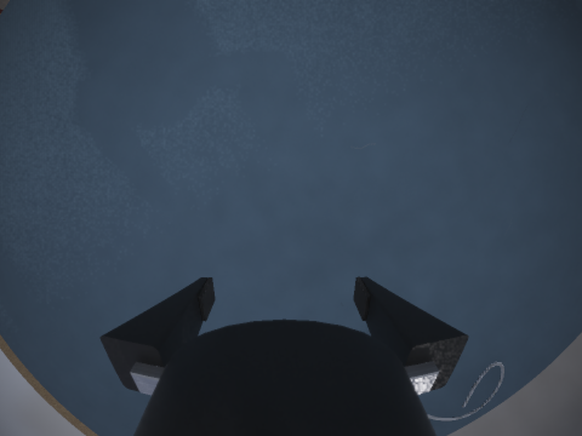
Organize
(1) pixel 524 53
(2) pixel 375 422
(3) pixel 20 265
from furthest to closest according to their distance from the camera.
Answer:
1. (3) pixel 20 265
2. (1) pixel 524 53
3. (2) pixel 375 422

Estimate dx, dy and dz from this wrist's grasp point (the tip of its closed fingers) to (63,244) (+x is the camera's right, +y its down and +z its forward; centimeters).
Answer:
(-17.1, -1.6, 2.0)

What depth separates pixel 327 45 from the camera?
0.114 metres

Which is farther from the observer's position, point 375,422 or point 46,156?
point 46,156

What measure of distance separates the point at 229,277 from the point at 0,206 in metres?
0.244

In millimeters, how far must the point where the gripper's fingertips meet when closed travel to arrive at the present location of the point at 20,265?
264

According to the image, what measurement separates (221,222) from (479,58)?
190 mm

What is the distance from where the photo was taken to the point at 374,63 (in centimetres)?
11.7

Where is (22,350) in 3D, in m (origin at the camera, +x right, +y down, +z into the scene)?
(-0.390, 0.195, 0.196)

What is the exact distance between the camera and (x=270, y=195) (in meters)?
0.137

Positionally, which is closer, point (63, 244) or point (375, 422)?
point (375, 422)

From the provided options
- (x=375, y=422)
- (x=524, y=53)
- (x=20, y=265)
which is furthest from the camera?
(x=20, y=265)

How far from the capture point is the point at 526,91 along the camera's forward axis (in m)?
0.115

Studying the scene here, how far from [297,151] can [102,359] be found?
0.846 ft

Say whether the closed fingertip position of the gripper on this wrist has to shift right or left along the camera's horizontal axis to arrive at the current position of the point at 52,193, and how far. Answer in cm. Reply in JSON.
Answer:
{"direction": "left", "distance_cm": 17.1}

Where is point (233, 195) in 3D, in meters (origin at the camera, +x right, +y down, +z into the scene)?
(-0.031, -0.012, 0.137)

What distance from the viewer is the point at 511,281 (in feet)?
0.515

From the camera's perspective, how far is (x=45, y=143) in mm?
124

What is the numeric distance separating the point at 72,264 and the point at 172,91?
0.501ft

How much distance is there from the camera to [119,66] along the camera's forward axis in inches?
4.45

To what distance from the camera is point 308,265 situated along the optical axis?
0.489 feet

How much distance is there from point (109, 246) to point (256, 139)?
12.1 centimetres

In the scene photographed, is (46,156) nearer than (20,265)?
Yes

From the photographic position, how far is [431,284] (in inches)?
6.07

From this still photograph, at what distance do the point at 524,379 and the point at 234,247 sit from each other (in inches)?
16.64

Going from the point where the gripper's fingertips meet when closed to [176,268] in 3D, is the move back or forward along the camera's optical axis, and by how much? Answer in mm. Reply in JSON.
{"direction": "forward", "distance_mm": 24}

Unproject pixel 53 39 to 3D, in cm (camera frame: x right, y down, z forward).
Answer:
(-17.3, -13.2, 10.1)
